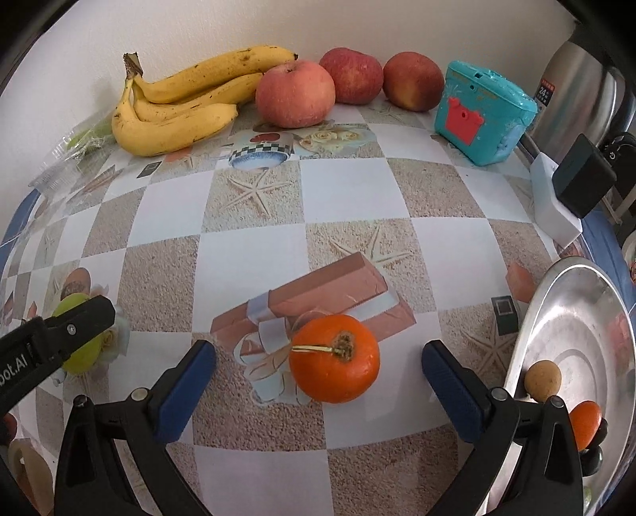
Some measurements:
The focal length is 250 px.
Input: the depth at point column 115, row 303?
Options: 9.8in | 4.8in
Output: 4.8in
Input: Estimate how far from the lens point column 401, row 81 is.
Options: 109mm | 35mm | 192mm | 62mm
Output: 192mm
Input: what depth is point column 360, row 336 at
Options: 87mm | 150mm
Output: 87mm
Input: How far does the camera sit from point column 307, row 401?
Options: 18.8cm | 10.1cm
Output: 10.1cm
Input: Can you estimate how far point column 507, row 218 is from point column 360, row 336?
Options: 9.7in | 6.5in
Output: 6.5in
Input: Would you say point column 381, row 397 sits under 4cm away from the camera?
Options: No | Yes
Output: No
